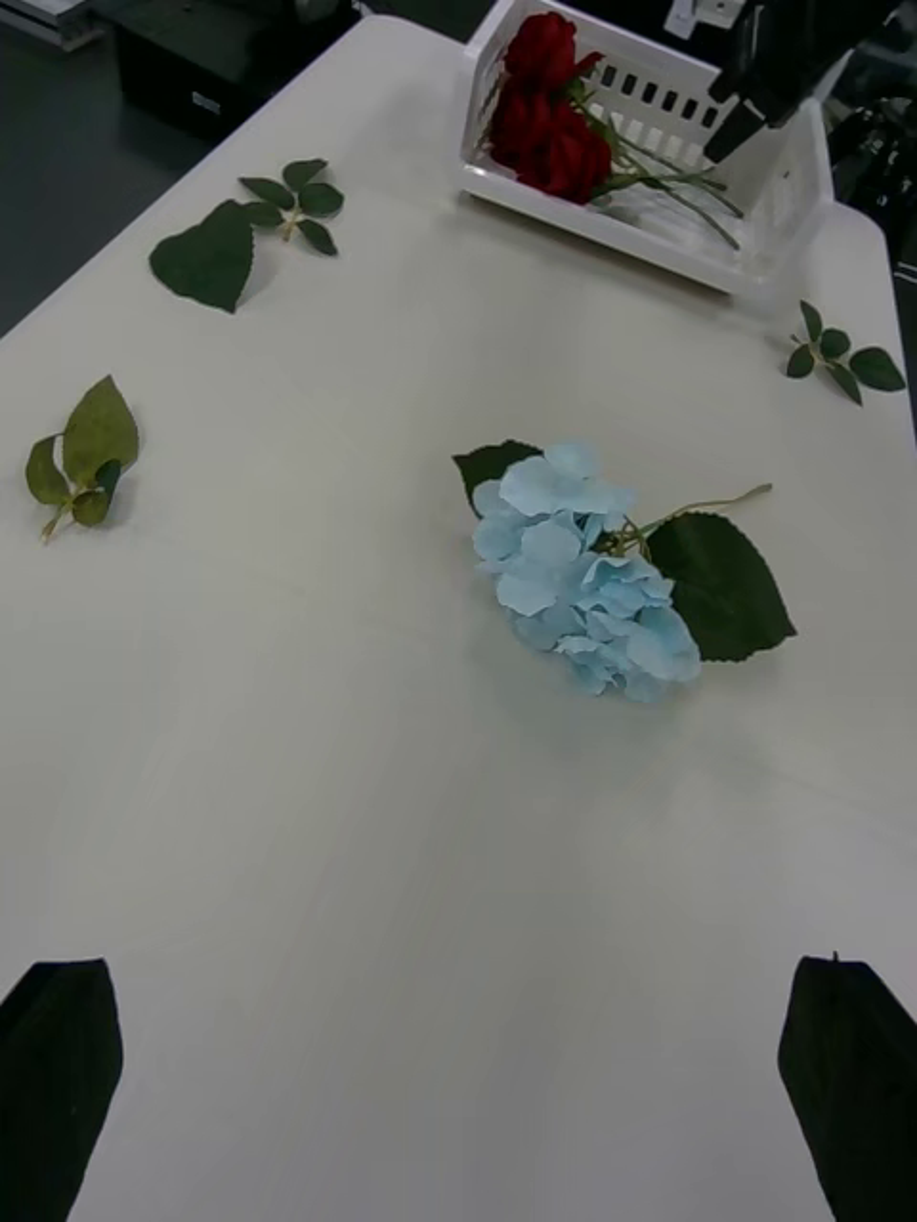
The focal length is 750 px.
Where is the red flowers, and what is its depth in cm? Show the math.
Location: (543, 125)
Edges: (540, 190), (574, 37)
Span in the image = √((574 − 540)² + (190 − 37)²) = 157 px
Actual span ≈ 14.6 cm
Depth = focal length × actual span ÷ span in the image = 750 × 14.6 ÷ 157 = 69.7 cm
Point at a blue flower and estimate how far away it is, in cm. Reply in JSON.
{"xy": [583, 590], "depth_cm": 42.4}
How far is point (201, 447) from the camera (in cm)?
50.2
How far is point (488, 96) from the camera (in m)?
0.75
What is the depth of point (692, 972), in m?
0.39
